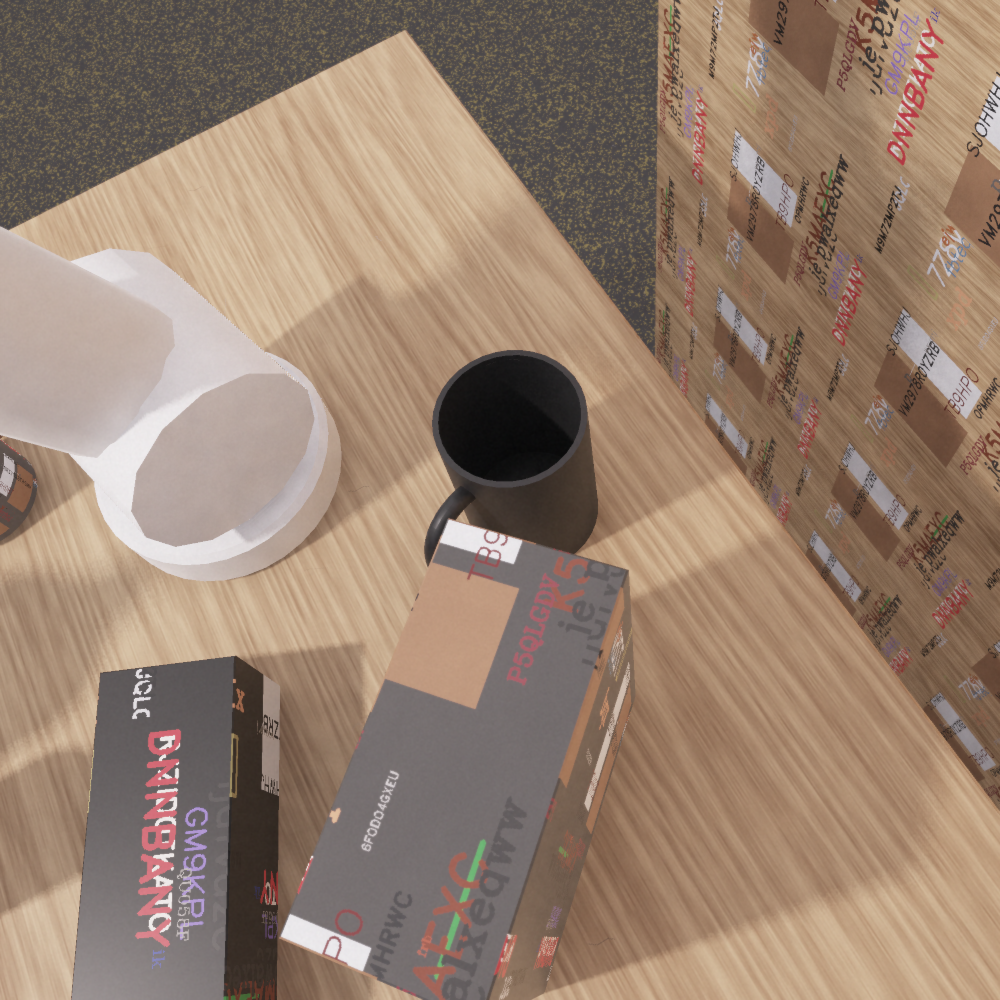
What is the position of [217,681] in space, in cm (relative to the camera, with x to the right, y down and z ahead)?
(-13.7, 8.8, 47.5)

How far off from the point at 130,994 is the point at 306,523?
248 millimetres

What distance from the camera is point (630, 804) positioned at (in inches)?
19.18

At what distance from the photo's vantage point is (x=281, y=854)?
501 mm

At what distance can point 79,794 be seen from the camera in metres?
0.53

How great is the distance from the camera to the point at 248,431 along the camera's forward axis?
0.49m

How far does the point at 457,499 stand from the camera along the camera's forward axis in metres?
0.47

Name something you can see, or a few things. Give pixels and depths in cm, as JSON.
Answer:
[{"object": "box", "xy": [476, 775], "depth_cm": 31.4}]

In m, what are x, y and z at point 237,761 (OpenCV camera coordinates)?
(-0.125, 0.124, 0.464)

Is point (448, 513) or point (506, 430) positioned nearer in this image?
point (448, 513)

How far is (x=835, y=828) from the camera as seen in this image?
470mm

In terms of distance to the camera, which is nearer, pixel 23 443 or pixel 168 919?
pixel 168 919

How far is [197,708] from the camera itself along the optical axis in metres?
0.47

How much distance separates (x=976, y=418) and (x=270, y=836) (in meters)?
0.58

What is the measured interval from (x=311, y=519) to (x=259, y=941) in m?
0.22

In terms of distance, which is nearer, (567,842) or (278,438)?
(567,842)

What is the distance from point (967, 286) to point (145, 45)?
1.73 metres

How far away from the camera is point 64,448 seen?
17.61 inches
